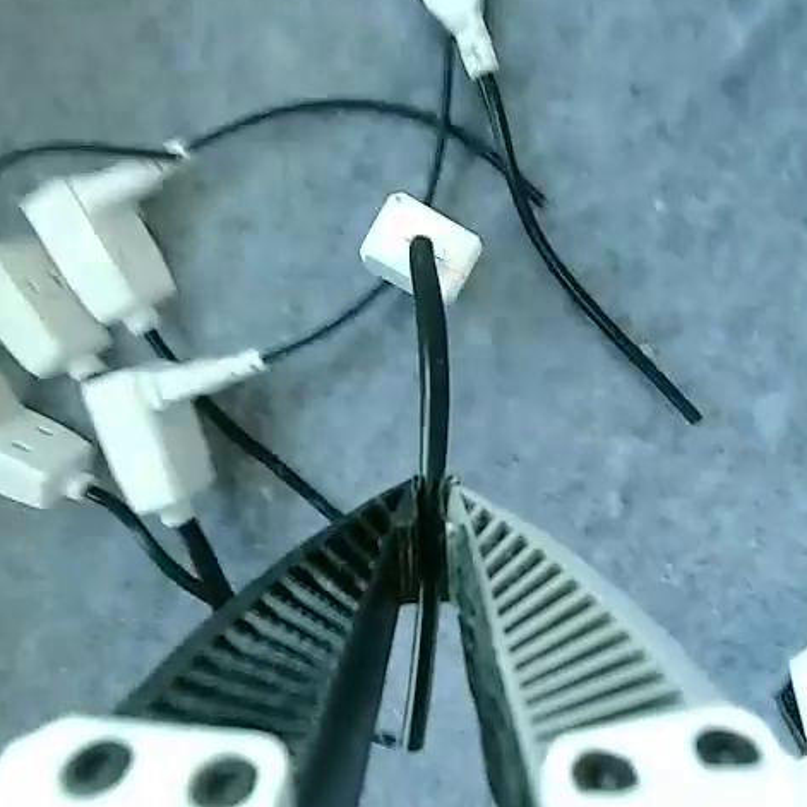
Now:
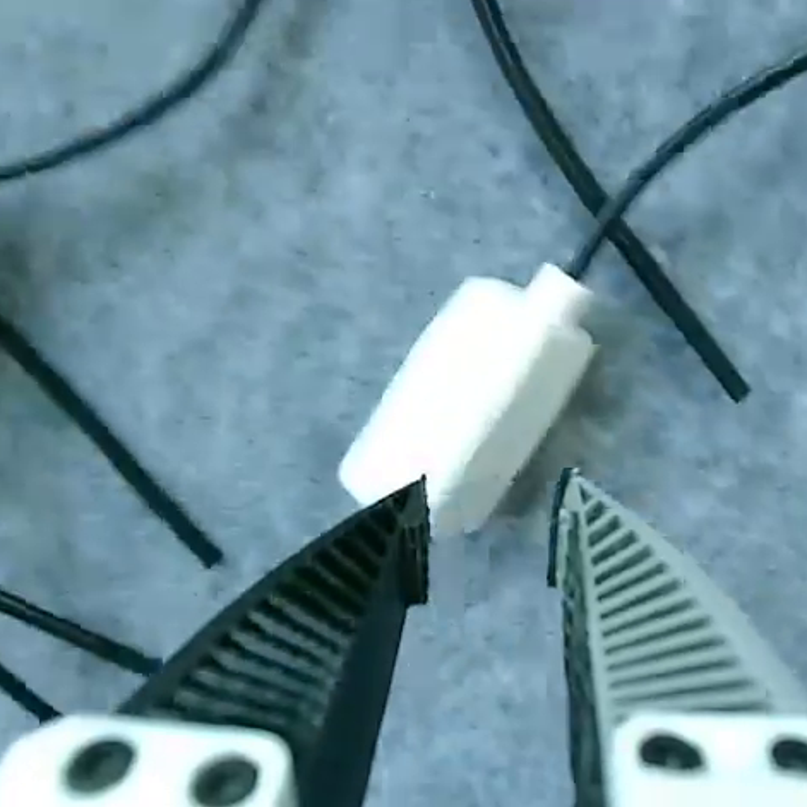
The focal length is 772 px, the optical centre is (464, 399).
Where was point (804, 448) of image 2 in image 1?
[775, 434]
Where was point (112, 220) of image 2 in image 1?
[319, 367]
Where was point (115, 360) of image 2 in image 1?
[329, 453]
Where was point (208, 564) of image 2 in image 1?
hidden
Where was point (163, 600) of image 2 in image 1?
hidden
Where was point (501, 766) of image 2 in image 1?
hidden
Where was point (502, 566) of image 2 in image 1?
[601, 542]
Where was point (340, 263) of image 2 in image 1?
[467, 369]
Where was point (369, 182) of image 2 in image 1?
[479, 319]
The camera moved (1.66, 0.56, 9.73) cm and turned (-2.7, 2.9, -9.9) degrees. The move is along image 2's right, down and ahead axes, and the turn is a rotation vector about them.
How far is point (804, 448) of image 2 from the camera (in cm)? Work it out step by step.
In image 1: (775, 434)
Lens distortion: small
With the camera's turn undone = (775, 434) rotated by (2.7, -2.9, 9.9) degrees = (723, 446)
Parallax in x = 723 - 804 = -81 px
Pixels from centre = 723 - 464 = 259 px
Depth = (focal length * move right - pixels from centre * move ahead) / parallax = (772 * 1.66 - 259 * 9.73) / (-81) = (1281.52 - 2520.07) / (-81) = -1238.55 / (-81) = 15.3 cm
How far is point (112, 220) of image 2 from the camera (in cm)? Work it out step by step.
In image 1: (319, 367)
Lens distortion: small
With the camera's turn undone = (319, 367) rotated by (2.7, -2.9, 9.9) degrees = (289, 302)
Parallax in x = 289 - 112 = 177 px
Pixels from centre = 289 - 464 = -175 px
Depth = (focal length * move right - pixels from centre * move ahead) / parallax = (772 * 1.66 - (-175) * 9.73) / 177 = (1281.52 - (-1702.75)) / 177 = 2984.27 / 177 = 16.9 cm
